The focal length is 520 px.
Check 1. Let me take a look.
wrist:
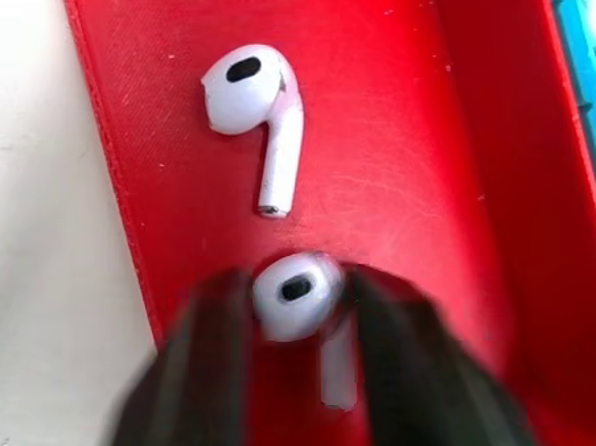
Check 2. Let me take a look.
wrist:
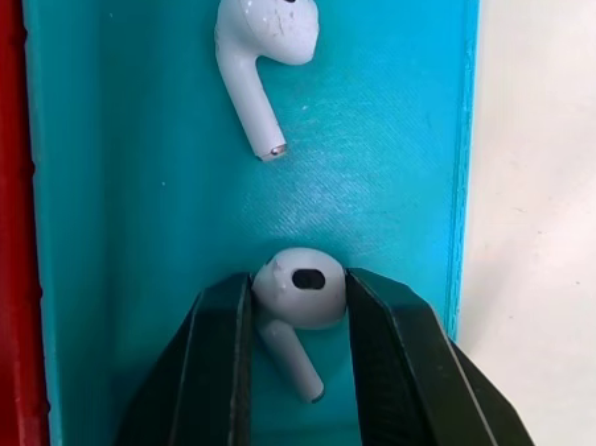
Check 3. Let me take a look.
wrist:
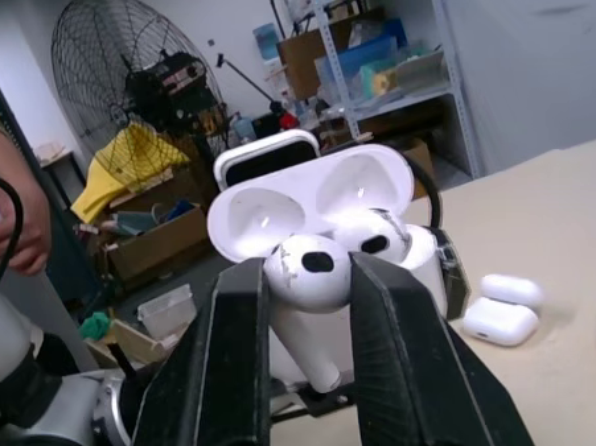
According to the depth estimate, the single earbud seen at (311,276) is 94 millimetres from the camera.
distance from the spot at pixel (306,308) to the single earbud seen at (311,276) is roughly 7 millimetres
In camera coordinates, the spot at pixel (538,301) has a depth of 402 millimetres.
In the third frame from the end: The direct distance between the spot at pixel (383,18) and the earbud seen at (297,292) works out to 63 millimetres.
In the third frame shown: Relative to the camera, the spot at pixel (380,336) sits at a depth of 73 millimetres.
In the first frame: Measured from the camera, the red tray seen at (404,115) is 116 millimetres away.
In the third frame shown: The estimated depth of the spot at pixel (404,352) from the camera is 66 millimetres.
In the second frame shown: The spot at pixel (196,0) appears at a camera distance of 90 millimetres.
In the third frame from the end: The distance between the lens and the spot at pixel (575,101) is 105 millimetres.
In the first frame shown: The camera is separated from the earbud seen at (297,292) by 101 millimetres.
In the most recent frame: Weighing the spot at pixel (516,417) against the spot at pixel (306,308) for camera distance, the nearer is the spot at pixel (516,417).
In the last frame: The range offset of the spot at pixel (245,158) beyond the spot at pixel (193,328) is 116 millimetres.
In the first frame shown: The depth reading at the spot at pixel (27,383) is 101 millimetres.
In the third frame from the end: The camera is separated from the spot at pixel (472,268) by 115 millimetres.
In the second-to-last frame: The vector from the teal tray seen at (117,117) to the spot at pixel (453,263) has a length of 71 millimetres.
